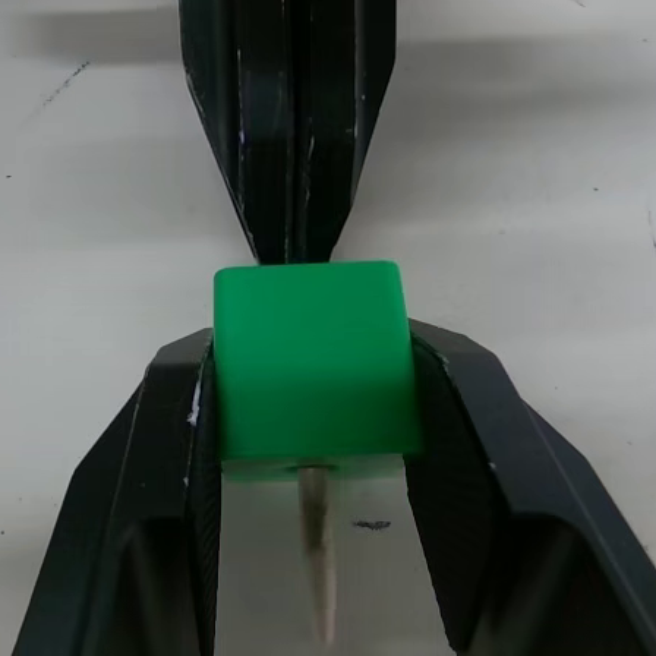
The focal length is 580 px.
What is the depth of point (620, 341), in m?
0.10
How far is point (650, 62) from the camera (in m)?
0.13
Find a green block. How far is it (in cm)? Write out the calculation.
Pixel: (315, 356)
Endpoints: (308, 263), (322, 465)
Size in the image = sqrt((322 - 308)^2 + (465 - 263)^2) = 202 px
Real size: about 2.8 cm
Depth = focal length * real size / size in the image = 580 * 2.8 / 202 = 8.0 cm
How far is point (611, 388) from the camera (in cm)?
9.9
